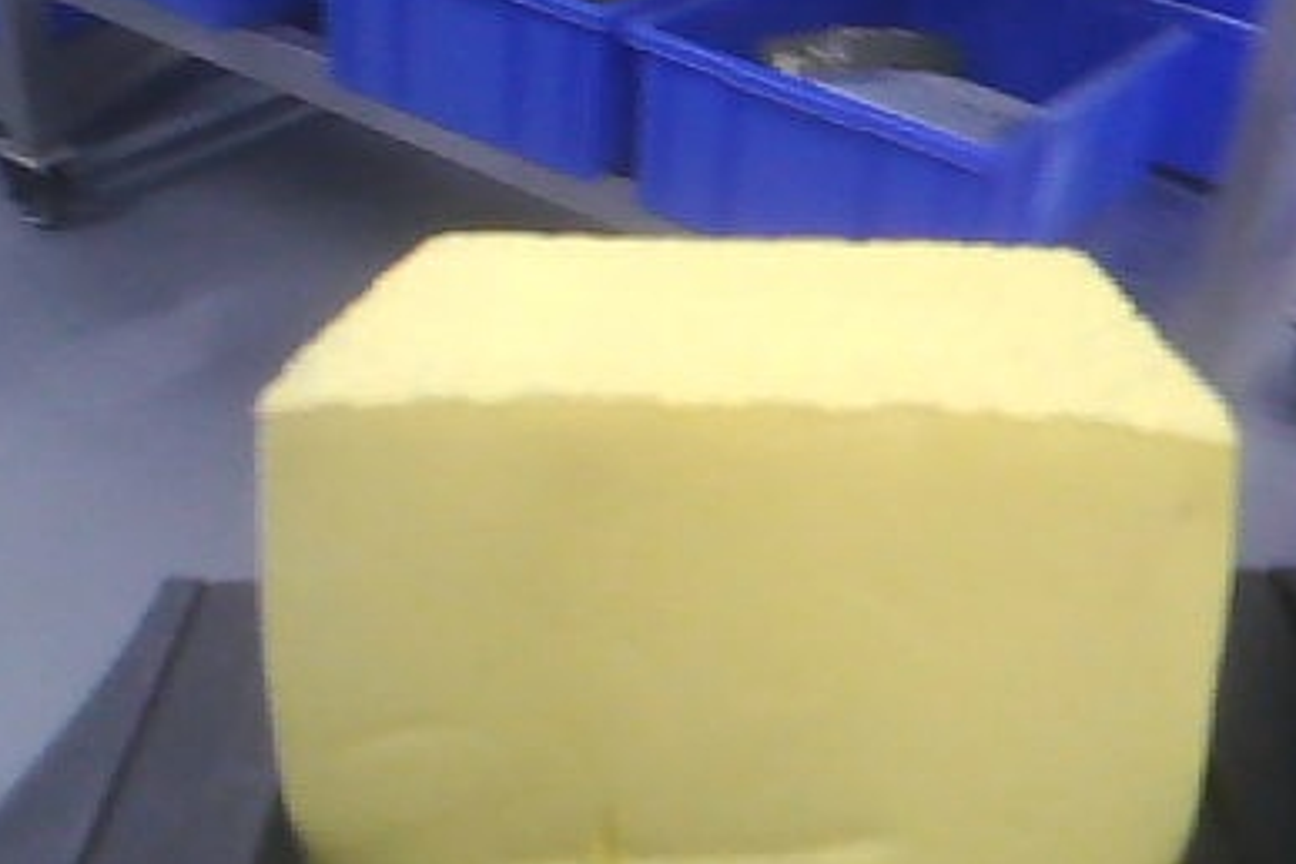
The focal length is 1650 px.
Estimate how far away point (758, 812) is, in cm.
8.7
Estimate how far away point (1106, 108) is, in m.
1.399
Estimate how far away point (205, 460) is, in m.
1.688
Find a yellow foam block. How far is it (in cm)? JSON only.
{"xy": [748, 601], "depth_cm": 8.4}
